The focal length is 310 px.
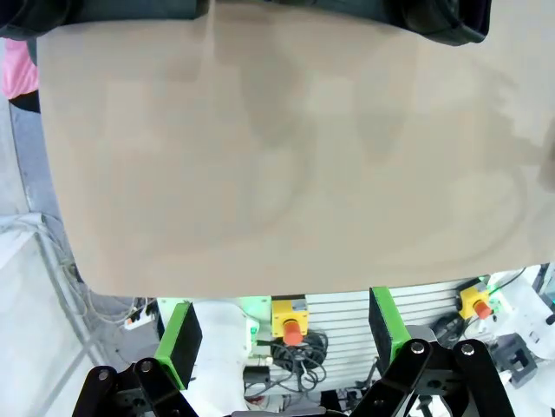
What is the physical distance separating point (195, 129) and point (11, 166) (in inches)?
58.32

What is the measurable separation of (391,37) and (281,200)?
246mm

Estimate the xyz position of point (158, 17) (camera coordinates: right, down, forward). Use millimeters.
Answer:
(-111, -177, 232)

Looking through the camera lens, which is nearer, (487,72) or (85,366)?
(487,72)

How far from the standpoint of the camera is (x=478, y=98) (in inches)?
14.07

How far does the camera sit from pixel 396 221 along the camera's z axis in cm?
43.6

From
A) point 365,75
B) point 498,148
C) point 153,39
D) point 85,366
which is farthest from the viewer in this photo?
point 85,366

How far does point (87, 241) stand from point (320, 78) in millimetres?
384

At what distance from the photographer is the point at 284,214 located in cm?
41.1

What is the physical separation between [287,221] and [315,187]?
5.9 centimetres

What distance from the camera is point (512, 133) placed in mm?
386

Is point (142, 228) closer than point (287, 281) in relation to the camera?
Yes

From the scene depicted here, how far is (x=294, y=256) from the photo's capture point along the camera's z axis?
44.4cm

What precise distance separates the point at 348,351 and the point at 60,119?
807 mm

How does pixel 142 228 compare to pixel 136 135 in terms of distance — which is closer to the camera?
pixel 136 135

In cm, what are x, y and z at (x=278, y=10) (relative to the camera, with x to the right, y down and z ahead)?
(-0.2, -22.0, 29.3)

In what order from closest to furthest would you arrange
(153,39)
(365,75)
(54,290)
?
(153,39), (365,75), (54,290)

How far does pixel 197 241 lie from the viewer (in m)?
0.415

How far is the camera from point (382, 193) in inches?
16.22

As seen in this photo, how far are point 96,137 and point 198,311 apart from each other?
0.404 m

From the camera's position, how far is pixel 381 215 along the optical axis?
0.428 meters

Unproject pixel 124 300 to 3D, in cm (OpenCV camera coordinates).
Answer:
(-85.9, 47.6, 154.5)

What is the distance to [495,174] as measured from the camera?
417mm
